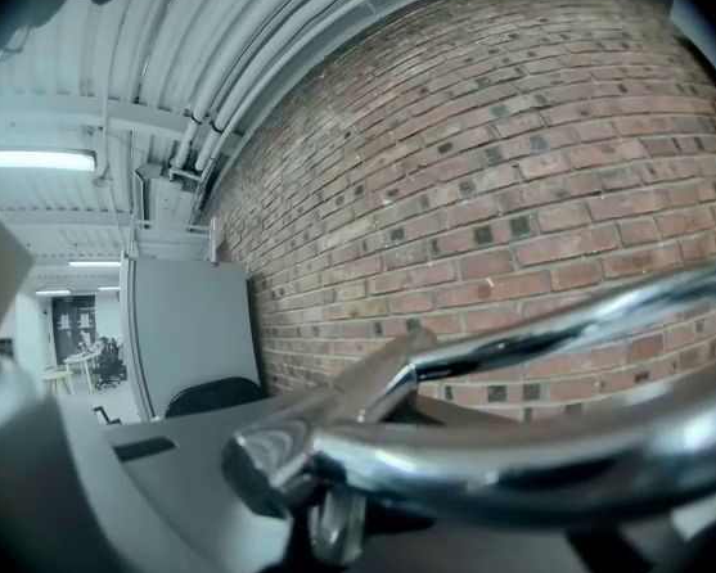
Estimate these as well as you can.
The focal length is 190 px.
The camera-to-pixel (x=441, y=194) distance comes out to 42 centimetres.
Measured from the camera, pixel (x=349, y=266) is 58 centimetres away.
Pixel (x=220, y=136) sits 98 centimetres from the camera.
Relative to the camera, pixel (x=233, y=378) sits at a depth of 68 centimetres.
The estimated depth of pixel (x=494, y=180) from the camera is 35 centimetres.
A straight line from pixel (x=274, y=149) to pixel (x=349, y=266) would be 85 centimetres long.
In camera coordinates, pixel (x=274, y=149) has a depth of 88 centimetres.
